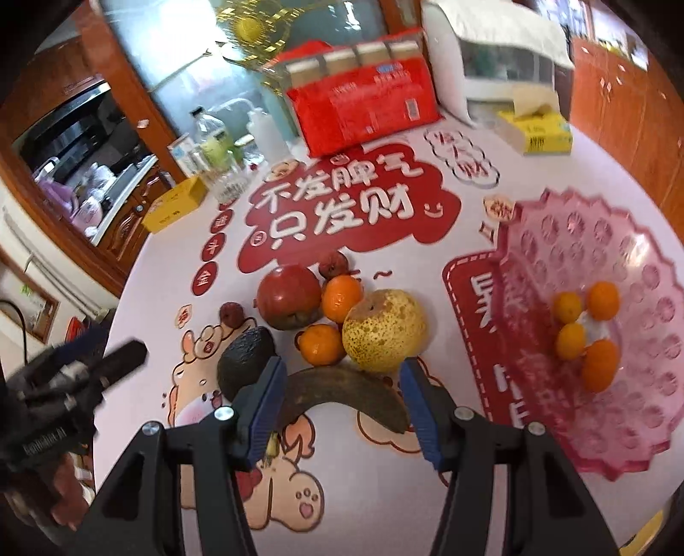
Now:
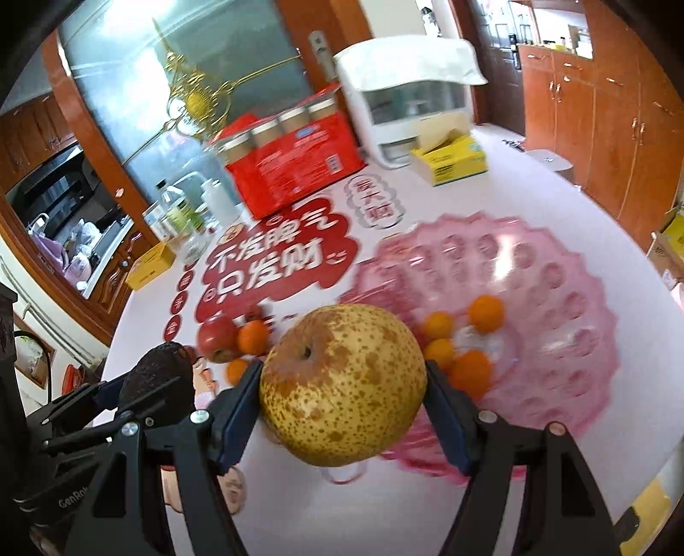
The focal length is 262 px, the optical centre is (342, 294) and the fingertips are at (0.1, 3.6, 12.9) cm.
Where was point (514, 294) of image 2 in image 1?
[620, 287]
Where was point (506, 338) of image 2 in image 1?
[612, 330]
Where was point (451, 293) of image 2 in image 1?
[569, 273]
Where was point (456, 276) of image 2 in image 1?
[575, 256]
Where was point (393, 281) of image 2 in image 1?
[528, 249]
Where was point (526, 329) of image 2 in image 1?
[626, 323]
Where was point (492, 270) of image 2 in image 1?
[604, 258]
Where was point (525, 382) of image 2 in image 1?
[628, 376]
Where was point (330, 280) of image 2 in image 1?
[431, 236]
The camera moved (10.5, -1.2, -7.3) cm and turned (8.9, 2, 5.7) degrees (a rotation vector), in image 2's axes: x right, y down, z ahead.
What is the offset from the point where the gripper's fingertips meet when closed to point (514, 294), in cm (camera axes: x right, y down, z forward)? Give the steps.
In image 1: (620, 287)
Lens distortion: too large to triangulate
Depth by eye ≈ 24.7 cm
Right of the camera ≈ 19.3 cm
Down from the camera ≈ 0.0 cm
Offset = (right, down, depth) - fingertips = (19.3, 0.0, 24.7) - (0.1, 3.6, 12.9) = (19.2, -3.6, 11.8) cm
Is that point where the fingertips would close? no
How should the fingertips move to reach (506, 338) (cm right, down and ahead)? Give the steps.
In image 1: (612, 330)
Lens distortion: too large to triangulate
Depth by eye ≈ 23.4 cm
Right of the camera ≈ 17.2 cm
Down from the camera ≈ 4.7 cm
Offset = (right, down, depth) - fingertips = (17.2, 4.7, 23.4) - (0.1, 3.6, 12.9) = (17.1, 1.1, 10.5) cm
Is that point where the fingertips would close? no
